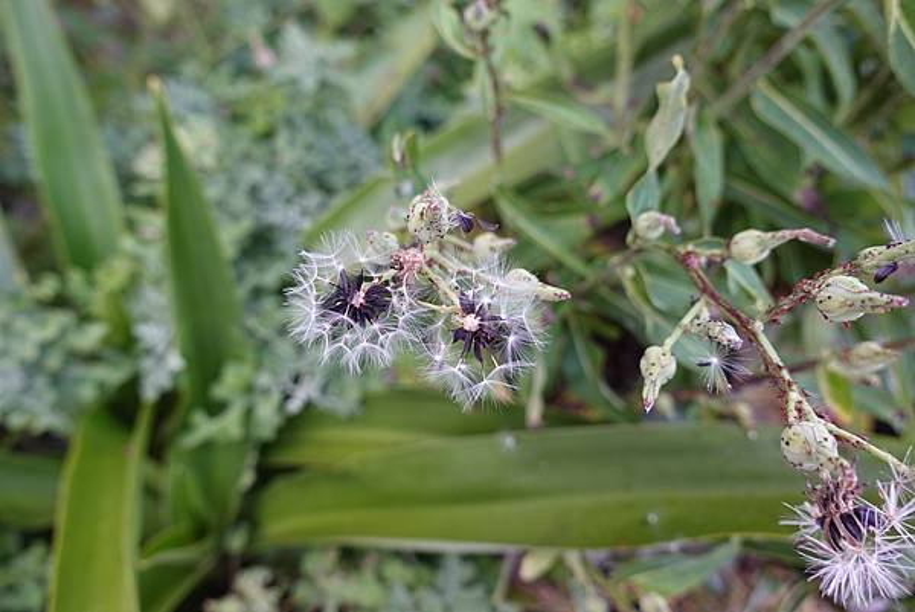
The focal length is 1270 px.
Query: Grasp planning: width of the dried seed capsule at (853,299)?
Result: 0.6 cm
Query: ok so the broad green leaf at (539,489) and the dried flower bud at (770,240), which one is further away from the camera in this shot
Result: the broad green leaf
Query: Give me a length estimate for the dried flower bud at (770,240).
Result: 1.7 cm
Query: What is the true length of the dried seed capsule at (853,299), not its size in pixels?
Result: 1.3 cm
Query: I want to know how far the dark purple flower center at (476,327) is from the broad green leaf at (539,489).
Result: 11.0 cm
Query: I'd like the distance from the camera to the dried seed capsule at (853,299).
Result: 18.2 cm
